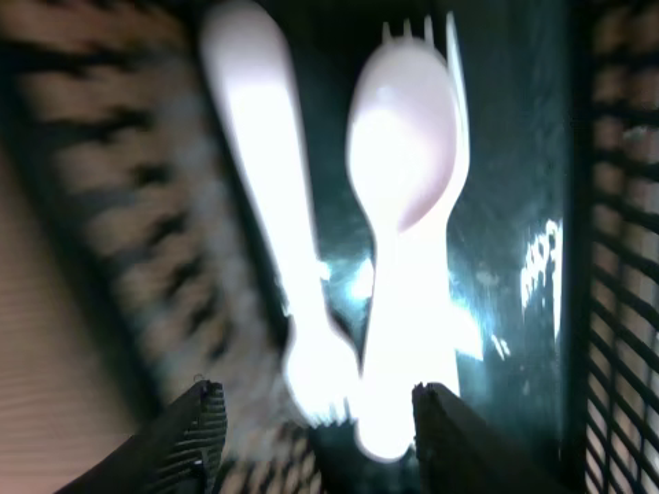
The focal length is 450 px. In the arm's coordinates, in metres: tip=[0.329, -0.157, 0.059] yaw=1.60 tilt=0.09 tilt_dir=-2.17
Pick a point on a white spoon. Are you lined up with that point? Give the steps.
White spoon: pixel (409, 128)
Spot straight below the gripper: (323, 279)
Gap right in the picture ≈ 0.024 m
Gap up in the picture ≈ 0.049 m
Picture right, in the arm's axes = (cos(yaw), sin(yaw)) = (cos(1.60), sin(1.60)) = (-0.029, 1.000)
Picture up, in the arm's axes = (-sin(yaw), cos(yaw)) = (-1.000, -0.029)
Move = gap right × picture right + gap up × picture up = 0.024 × (-0.029, 1.000) + 0.049 × (-1.000, -0.029) = (-0.050, 0.023) m
Target = tip + move = (0.329, -0.157) + (-0.050, 0.023) = (0.279, -0.134) m
Length of the move = √((-0.050)² + 0.023²) = 0.055 m
Lined up (within 0.02 m)? 0.055 ≥ 0.02, so no
